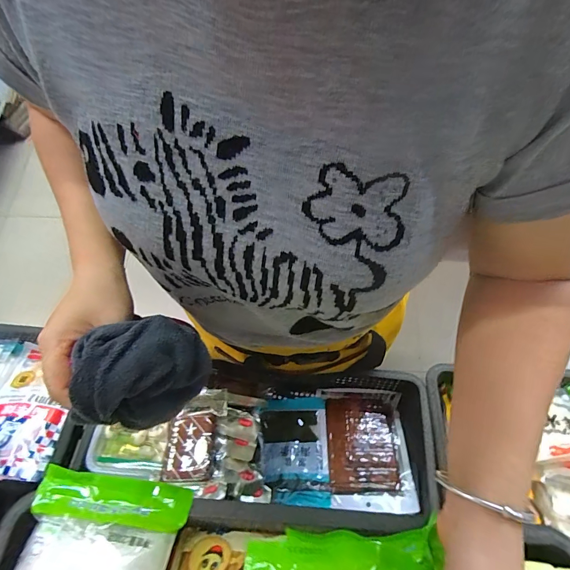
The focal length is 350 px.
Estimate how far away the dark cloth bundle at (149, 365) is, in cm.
27.2
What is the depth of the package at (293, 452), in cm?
64.3
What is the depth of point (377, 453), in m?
0.633
